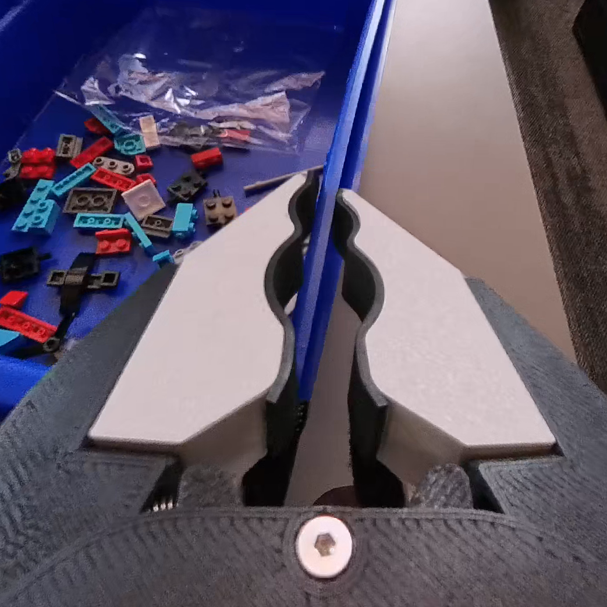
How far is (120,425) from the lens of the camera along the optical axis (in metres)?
0.071

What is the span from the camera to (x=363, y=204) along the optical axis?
11.5cm

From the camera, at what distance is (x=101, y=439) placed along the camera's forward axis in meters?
0.070

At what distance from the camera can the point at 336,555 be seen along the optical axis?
0.058 m

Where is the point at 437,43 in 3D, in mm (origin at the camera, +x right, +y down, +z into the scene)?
(109, -209, 340)

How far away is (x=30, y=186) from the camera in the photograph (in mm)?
264

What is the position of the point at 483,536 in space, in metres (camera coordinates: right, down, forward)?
(0.020, 0.025, 0.056)

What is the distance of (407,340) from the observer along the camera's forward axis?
3.23 inches

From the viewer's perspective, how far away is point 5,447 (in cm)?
6.9

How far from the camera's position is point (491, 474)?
0.065 meters

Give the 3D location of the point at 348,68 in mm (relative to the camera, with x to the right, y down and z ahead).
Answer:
(31, -158, 290)

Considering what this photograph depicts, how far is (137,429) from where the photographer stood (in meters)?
0.071
